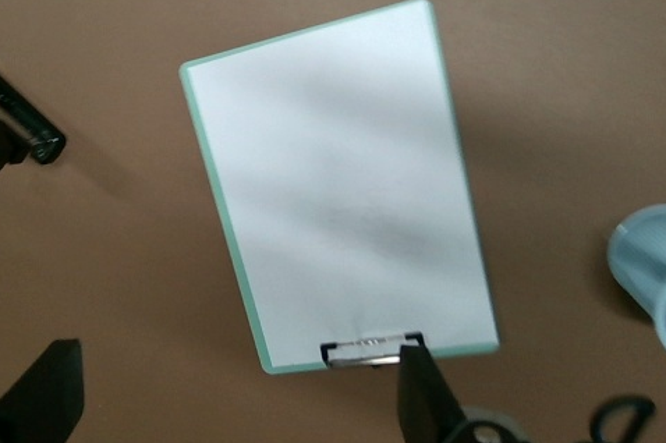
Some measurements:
How far should the fingers shift up or down, in the wrist frame, to be in line with the clipboard located at (325, 127)?
The clipboard located at (325, 127) is 53 mm up.
How much reach is still needed along the approach axis to get level with the clipboard located at (325, 127)?
Roughly 311 mm.
Is the clipboard located at (325, 127) sitting left or right of the fingertips?
From what I can see, right.
